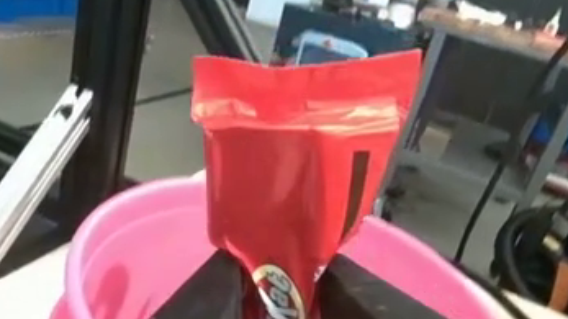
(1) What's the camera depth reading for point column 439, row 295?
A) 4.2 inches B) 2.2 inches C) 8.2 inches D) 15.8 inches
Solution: C
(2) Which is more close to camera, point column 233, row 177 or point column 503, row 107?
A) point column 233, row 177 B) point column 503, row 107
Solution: A
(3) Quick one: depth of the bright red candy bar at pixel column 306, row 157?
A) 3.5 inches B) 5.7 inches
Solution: A
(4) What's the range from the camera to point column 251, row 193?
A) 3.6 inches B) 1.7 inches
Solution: A
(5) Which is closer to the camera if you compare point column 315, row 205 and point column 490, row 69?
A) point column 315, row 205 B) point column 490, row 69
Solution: A
